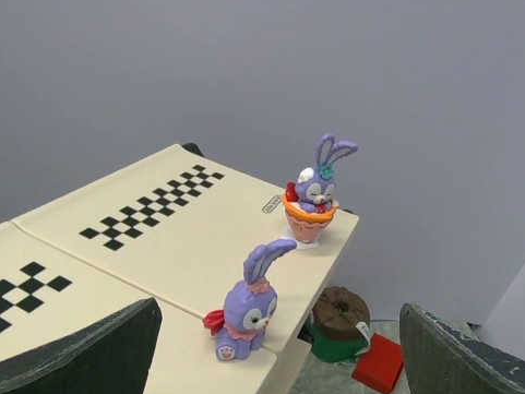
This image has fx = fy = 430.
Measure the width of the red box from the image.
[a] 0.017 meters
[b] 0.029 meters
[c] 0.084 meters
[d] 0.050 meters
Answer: c
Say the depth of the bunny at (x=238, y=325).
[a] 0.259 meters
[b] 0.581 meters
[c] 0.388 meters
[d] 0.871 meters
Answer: a
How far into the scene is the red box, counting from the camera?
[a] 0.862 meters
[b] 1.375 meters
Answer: a
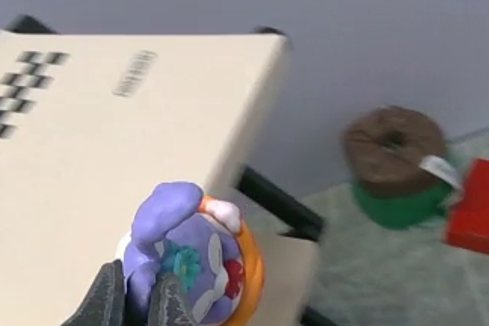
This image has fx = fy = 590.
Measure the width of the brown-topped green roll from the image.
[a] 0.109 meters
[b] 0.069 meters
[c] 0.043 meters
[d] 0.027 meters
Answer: a
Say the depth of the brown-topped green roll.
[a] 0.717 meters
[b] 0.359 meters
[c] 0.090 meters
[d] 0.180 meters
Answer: a
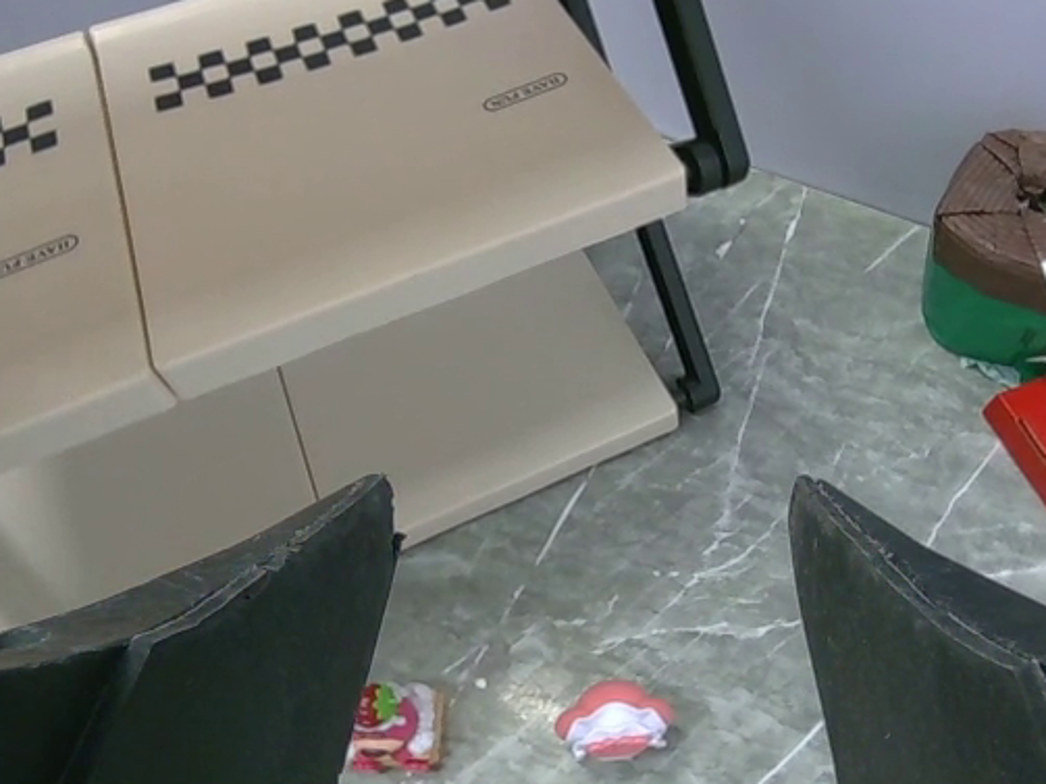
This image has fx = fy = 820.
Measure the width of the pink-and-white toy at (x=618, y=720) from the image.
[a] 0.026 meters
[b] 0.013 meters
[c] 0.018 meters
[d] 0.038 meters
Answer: d
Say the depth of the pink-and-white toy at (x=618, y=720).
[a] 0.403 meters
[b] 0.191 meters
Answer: a
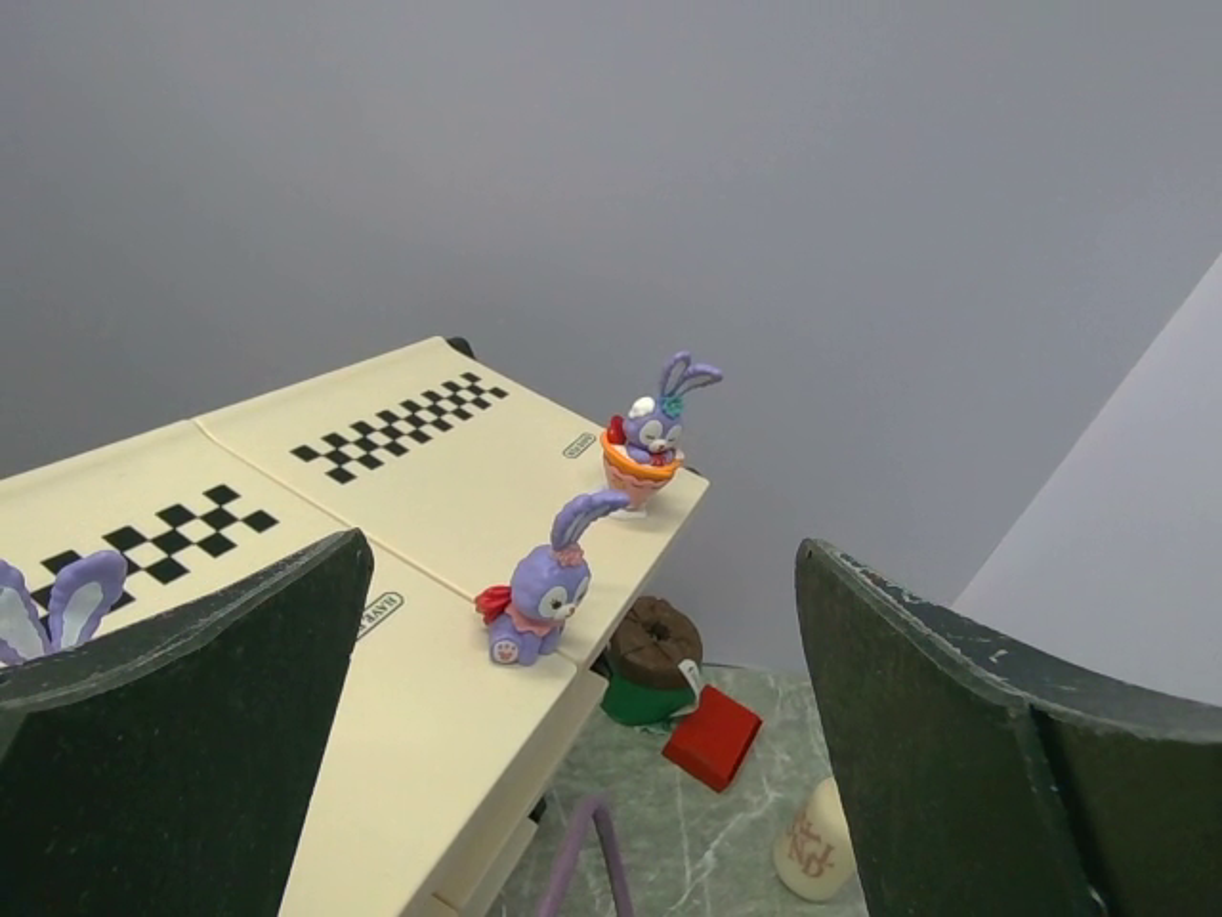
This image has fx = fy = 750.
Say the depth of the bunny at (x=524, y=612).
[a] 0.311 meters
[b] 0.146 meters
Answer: a
